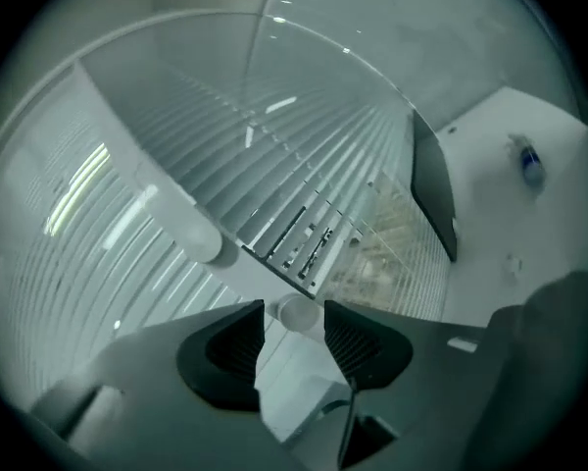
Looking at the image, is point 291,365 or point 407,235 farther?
point 407,235

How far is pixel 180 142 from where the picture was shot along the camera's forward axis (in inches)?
5.39

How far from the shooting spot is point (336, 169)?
213mm

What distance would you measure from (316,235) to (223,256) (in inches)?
4.37

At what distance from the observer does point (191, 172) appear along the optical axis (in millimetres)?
139

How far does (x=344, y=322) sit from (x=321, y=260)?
0.107m

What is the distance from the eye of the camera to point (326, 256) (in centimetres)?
17.9

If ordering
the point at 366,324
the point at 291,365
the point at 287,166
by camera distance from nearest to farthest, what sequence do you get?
the point at 366,324 < the point at 291,365 < the point at 287,166

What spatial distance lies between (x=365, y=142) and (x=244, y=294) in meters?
0.347

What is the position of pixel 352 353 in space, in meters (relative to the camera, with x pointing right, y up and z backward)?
(0.030, -0.061, -0.062)

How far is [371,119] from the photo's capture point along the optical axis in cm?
31.2

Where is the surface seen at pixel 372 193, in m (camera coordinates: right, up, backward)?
(0.134, 0.070, -0.229)

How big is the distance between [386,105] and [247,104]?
579 mm

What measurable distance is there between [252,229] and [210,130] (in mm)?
146

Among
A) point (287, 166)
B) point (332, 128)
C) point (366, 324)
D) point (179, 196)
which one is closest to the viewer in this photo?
point (366, 324)

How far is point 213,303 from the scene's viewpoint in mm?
127

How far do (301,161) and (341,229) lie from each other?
0.109 meters

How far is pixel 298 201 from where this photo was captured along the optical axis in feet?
0.596

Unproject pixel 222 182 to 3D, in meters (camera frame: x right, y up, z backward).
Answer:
(-0.080, 0.060, -0.151)

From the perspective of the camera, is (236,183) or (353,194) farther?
(353,194)

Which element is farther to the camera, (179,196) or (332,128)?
(332,128)

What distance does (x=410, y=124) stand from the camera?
44.5cm

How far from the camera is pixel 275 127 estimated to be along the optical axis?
7.47 inches
